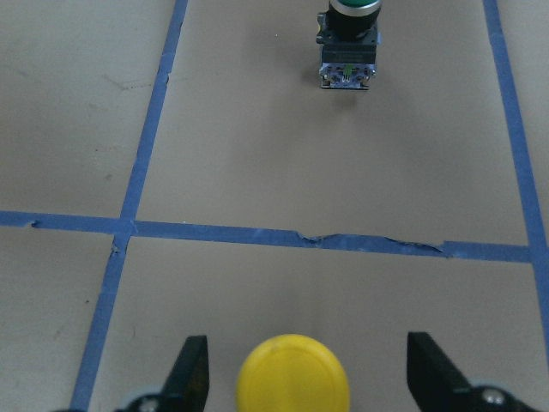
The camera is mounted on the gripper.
1. How much reach is still needed along the approach axis to get level with the small yellow button in millimeters?
8 mm
2. Check the wrist cam and decide if the hand goes up or down to aim at the small yellow button.
1: up 2: down
2
